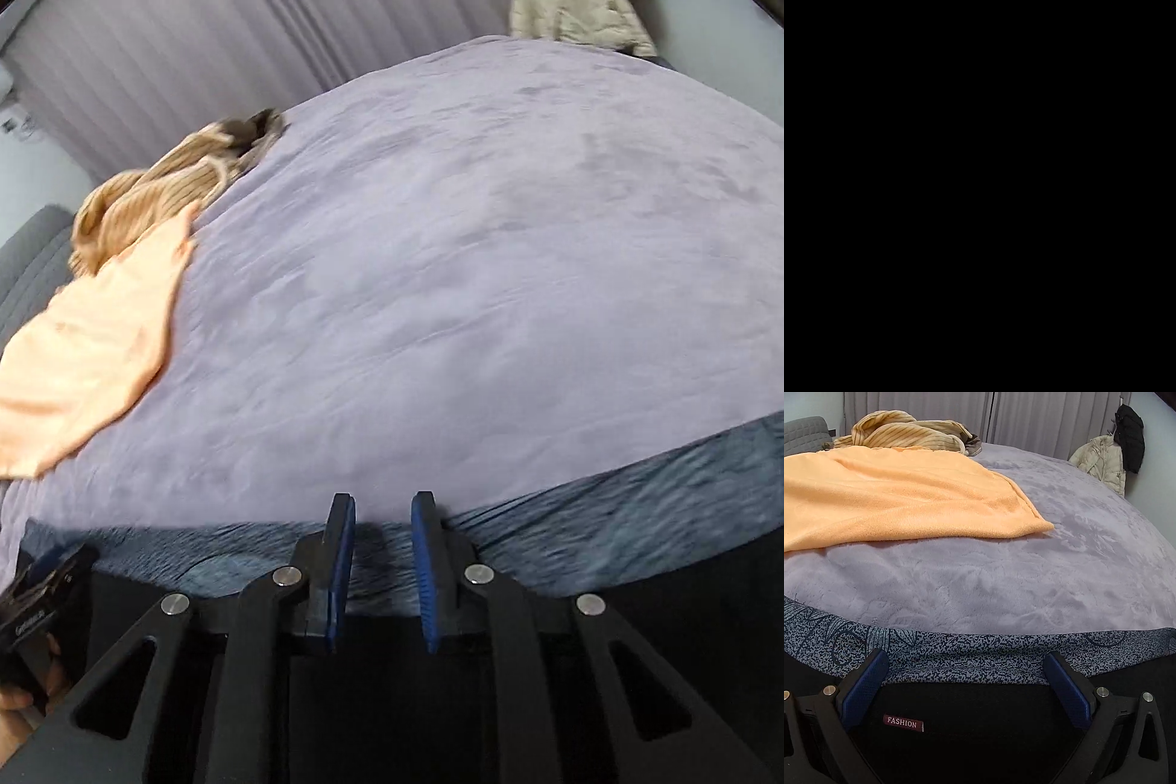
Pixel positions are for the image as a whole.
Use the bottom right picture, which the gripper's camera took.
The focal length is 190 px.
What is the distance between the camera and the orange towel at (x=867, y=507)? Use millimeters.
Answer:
around 184 mm
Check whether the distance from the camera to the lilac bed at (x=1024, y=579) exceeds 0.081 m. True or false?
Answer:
true
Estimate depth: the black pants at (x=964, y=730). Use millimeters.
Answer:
around 75 mm
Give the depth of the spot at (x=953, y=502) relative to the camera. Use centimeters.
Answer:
around 21.1 cm
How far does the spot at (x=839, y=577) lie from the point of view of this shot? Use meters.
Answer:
around 0.133 m
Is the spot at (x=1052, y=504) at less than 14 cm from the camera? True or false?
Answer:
false
